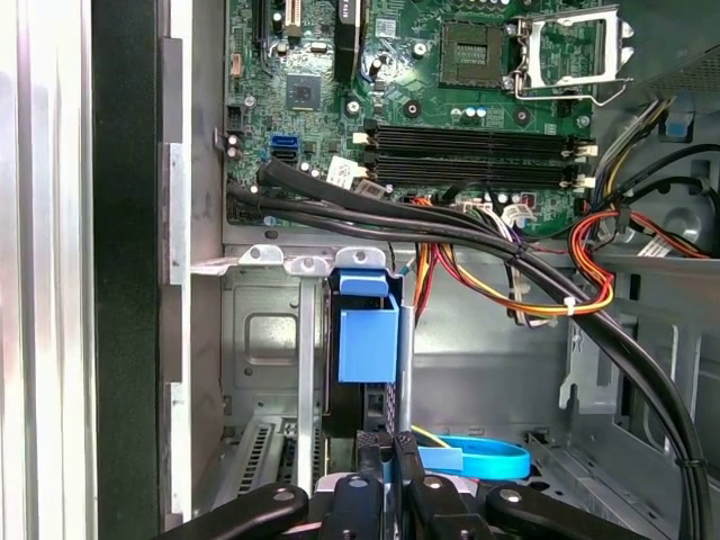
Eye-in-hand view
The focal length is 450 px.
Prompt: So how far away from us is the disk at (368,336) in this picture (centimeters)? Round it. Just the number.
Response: 16

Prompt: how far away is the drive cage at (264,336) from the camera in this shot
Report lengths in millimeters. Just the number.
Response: 310

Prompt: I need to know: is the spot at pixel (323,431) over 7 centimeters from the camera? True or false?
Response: true

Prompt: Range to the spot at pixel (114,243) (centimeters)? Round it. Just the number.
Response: 13

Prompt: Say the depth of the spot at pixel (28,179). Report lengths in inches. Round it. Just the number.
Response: 12

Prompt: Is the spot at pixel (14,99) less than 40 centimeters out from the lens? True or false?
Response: true

